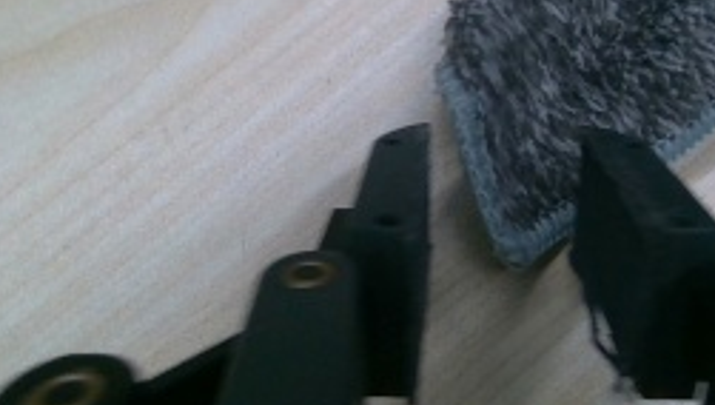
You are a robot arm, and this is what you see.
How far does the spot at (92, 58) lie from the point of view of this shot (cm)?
13.0 cm
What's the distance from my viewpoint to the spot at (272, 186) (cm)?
11.8 cm
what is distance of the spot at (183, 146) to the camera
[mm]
123 mm
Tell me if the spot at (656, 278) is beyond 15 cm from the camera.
no
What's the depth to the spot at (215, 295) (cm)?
11.4 cm
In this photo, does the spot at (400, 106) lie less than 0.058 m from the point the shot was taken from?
no
